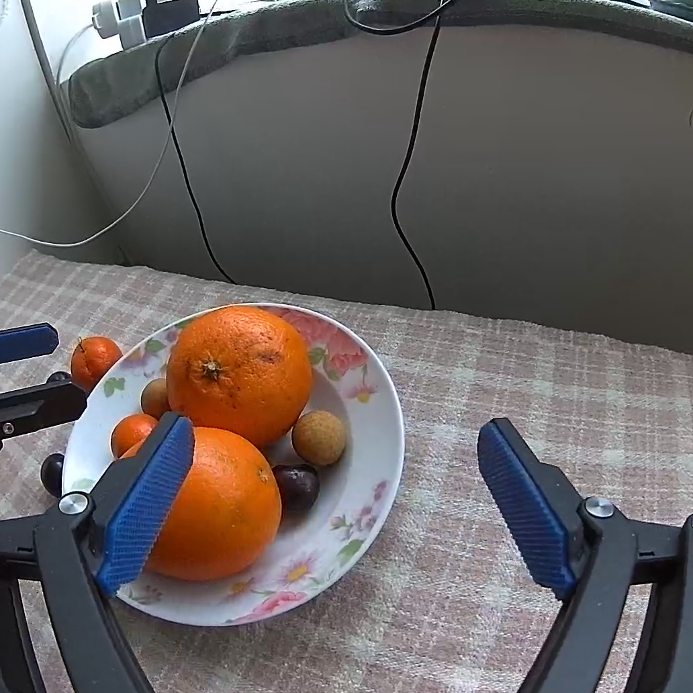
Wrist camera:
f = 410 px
Measure the width of the small brown fruit at x=319, y=436 from the image.
Around 1.0 inches.
I want to know how far the small brown fruit at x=319, y=436 is from the camera.
Around 7.2 inches.
Can you measure the small brown fruit at x=319, y=436 to the floral white plate at x=315, y=548?
Around 2.1 inches.
